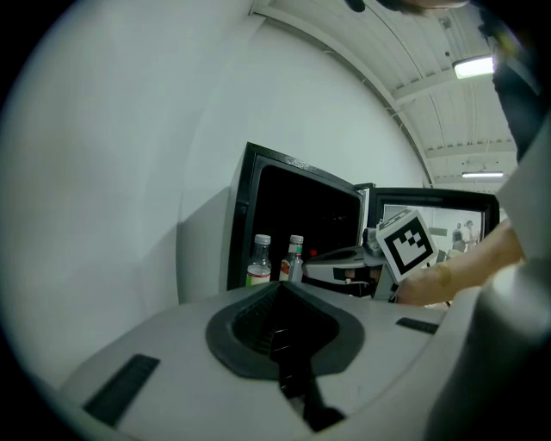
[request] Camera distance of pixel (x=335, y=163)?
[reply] 0.776 m
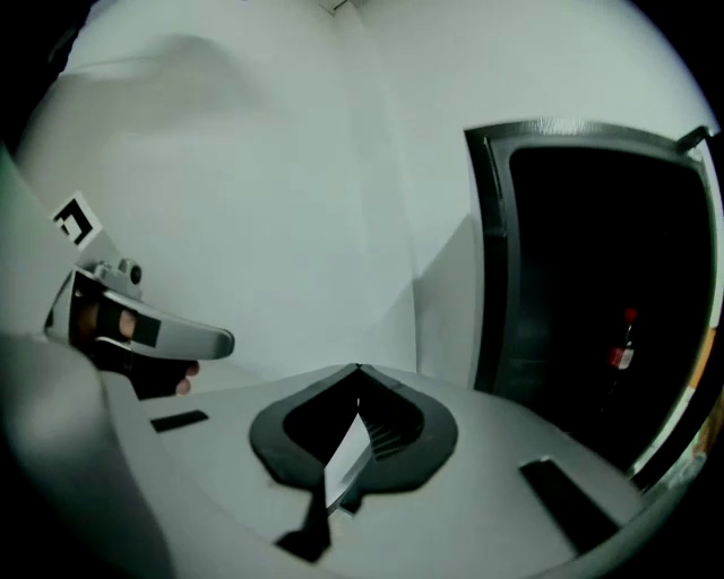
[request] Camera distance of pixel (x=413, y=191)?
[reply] 0.483 m
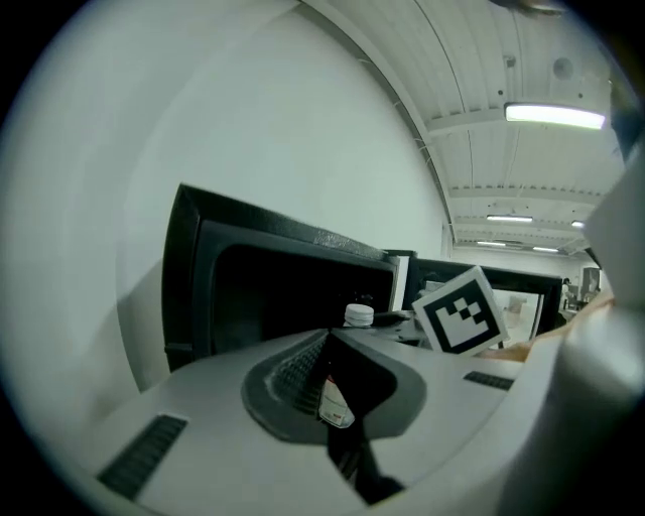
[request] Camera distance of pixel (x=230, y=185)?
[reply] 0.374 m
